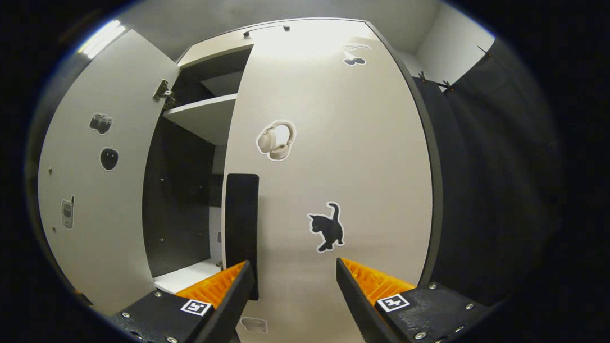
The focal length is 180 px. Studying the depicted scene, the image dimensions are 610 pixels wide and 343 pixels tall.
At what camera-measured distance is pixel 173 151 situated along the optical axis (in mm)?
376

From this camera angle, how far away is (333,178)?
0.645 feet

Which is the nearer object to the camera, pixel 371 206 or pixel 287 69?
pixel 371 206

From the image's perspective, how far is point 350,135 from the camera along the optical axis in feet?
0.676

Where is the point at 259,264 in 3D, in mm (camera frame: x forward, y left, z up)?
(182, 51, -125)

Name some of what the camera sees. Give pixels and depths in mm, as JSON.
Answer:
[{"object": "handle", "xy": [242, 228], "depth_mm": 161}]

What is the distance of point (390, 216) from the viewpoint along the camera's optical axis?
18.1 centimetres

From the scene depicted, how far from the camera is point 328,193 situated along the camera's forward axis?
19.3cm

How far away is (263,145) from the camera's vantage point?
0.212m

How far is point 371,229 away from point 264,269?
0.135 m

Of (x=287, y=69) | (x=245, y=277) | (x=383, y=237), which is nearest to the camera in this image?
(x=245, y=277)

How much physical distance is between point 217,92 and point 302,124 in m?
0.476

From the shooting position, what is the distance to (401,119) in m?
0.205

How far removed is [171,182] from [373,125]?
1.533ft

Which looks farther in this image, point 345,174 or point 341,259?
point 345,174

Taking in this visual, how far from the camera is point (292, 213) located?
0.631 ft

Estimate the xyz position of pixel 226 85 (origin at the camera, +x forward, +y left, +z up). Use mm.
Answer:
(468, 241, 314)

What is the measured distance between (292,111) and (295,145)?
0.174 feet
